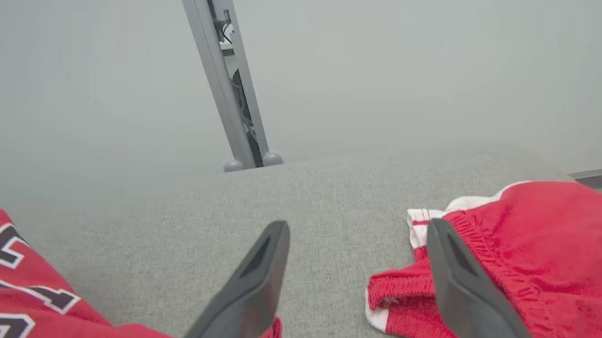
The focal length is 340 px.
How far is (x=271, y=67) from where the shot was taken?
641 mm

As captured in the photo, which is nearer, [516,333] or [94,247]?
[516,333]

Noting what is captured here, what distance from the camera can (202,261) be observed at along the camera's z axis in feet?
0.886

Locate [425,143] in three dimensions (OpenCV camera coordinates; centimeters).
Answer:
(26.7, -5.6, 71.5)

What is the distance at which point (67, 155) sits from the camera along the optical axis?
0.698 m

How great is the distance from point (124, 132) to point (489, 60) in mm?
696

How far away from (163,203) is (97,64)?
384mm

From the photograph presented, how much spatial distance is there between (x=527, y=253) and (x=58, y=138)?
0.759m

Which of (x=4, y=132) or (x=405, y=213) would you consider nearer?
(x=405, y=213)

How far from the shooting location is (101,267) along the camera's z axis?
28.3 centimetres

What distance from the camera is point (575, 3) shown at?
0.581m

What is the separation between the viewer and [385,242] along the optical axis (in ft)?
0.835

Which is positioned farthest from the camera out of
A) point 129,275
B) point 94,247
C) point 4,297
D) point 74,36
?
point 74,36

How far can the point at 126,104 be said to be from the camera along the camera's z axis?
0.659 meters

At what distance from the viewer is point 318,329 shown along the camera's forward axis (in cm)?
19.9

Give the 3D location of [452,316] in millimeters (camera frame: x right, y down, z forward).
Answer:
(37, 36, 78)

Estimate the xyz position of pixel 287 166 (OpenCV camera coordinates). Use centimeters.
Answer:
(-1.5, -0.2, 40.6)

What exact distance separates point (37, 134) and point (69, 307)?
0.615 m

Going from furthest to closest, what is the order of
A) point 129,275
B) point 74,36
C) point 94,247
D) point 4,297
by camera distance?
point 74,36, point 94,247, point 129,275, point 4,297

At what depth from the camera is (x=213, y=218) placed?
1.057 feet

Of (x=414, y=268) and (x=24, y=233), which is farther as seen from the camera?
(x=24, y=233)

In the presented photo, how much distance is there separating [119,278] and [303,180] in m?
0.182

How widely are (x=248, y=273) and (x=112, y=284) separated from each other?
0.225m
